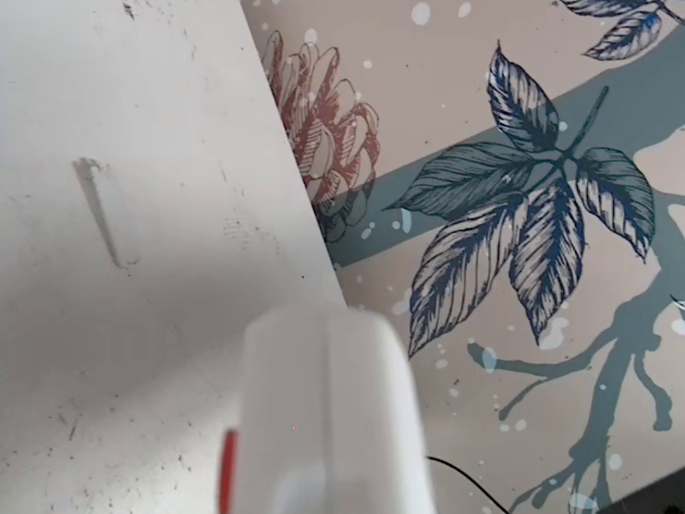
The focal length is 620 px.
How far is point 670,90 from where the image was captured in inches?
27.98

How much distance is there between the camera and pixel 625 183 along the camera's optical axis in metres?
0.733

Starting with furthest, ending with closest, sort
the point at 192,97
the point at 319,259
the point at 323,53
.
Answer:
the point at 323,53 > the point at 319,259 > the point at 192,97

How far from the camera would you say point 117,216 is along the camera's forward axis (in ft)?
1.283

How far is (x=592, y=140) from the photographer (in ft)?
2.422

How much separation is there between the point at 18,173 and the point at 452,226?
0.564m

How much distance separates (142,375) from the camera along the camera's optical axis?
0.361 m

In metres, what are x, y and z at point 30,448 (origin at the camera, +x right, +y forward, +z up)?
(-0.142, 0.270, -0.081)

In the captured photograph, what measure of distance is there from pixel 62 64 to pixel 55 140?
6.1 centimetres

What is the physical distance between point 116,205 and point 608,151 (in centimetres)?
56.6

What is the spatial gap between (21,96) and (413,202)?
53.5 centimetres

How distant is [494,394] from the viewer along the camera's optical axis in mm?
803

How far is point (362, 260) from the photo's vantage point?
83.4 centimetres

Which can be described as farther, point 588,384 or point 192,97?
point 588,384

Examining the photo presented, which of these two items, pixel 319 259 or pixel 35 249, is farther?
pixel 319 259

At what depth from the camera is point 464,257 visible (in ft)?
2.608

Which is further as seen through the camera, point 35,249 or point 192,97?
point 192,97

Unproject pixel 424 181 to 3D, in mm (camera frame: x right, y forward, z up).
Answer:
(99, 799, 87)

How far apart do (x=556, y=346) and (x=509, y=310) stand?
0.219ft

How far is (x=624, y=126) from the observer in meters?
0.727

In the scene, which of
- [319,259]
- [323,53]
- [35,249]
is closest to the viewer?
[35,249]

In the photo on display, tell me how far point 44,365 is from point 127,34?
282 mm

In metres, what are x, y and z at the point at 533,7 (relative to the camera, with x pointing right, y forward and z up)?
(0.215, 0.741, 0.264)
